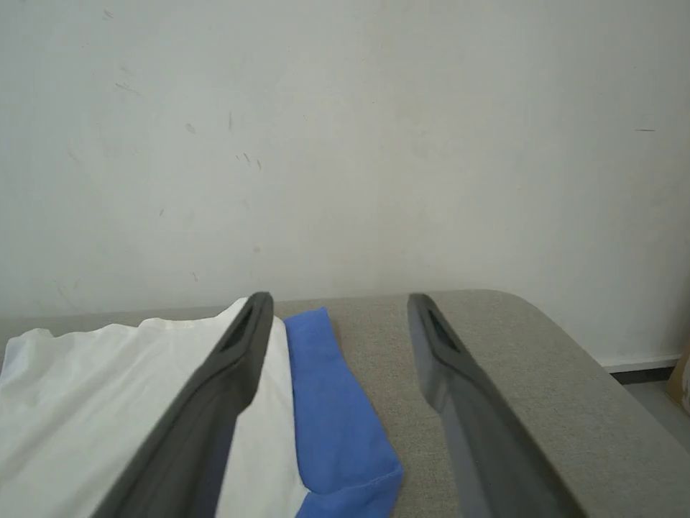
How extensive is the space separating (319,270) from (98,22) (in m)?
0.490

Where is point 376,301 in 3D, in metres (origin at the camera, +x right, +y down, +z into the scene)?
(0.047, 0.063, 0.535)

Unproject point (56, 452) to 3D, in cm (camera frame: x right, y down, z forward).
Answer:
(-24.6, 16.5, 29.0)

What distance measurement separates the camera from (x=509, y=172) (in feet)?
1.943

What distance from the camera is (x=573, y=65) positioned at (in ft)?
1.723

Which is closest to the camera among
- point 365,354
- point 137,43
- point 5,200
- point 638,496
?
point 638,496

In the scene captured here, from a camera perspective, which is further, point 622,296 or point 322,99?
point 622,296

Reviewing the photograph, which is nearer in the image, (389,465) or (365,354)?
(389,465)

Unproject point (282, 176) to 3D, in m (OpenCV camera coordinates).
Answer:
(-0.101, -0.134, 0.573)

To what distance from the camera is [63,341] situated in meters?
0.425

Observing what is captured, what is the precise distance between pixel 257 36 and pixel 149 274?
17.25 inches

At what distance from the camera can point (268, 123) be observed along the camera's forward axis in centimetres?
53.7

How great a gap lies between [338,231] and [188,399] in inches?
21.98

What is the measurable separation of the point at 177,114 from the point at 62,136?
0.186 meters

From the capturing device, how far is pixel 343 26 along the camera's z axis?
487mm

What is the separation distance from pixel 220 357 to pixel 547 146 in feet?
2.123

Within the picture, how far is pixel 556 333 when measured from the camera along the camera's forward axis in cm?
47.0

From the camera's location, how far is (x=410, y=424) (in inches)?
12.56

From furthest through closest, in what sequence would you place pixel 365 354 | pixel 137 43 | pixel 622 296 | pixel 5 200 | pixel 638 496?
1. pixel 622 296
2. pixel 5 200
3. pixel 137 43
4. pixel 365 354
5. pixel 638 496

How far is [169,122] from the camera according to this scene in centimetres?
52.8

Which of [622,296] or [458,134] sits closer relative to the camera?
[458,134]

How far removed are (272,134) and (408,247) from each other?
0.989 ft

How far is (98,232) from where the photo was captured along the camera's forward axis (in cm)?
59.7
